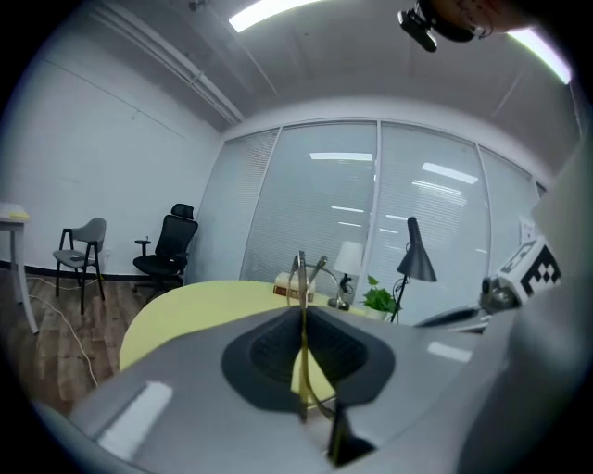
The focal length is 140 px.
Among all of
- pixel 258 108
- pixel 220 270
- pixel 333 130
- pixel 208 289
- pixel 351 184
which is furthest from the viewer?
pixel 258 108

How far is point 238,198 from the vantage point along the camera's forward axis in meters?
1.538

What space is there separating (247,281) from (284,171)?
1100 millimetres

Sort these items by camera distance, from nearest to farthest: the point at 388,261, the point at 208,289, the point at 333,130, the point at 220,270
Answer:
the point at 208,289 < the point at 388,261 < the point at 333,130 < the point at 220,270

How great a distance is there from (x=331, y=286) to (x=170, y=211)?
2.131m

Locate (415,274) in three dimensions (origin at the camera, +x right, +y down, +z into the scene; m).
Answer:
(0.361, 0.119, 0.352)

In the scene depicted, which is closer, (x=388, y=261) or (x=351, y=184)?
(x=388, y=261)

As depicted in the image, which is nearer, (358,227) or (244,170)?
(358,227)

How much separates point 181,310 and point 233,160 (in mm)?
1983

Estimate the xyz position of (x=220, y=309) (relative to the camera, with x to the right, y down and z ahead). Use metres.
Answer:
(-0.287, 0.268, 0.435)

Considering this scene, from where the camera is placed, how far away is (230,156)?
1767 millimetres

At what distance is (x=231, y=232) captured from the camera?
1494 millimetres

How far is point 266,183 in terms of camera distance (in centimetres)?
141.1

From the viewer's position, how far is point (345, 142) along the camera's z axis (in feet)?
3.833

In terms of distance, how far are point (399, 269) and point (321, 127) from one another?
1.580 meters

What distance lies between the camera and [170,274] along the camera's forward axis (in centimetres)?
119.4

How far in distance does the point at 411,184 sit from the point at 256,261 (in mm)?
1525

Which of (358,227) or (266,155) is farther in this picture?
(266,155)

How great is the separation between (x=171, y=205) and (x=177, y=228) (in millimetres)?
381

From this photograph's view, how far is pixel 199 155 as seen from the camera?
5.639ft

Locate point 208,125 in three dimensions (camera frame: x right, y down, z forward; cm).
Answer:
(-149.8, -185.0, 172.1)

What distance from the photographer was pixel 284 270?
118.2 cm

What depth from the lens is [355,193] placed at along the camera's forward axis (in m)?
1.069
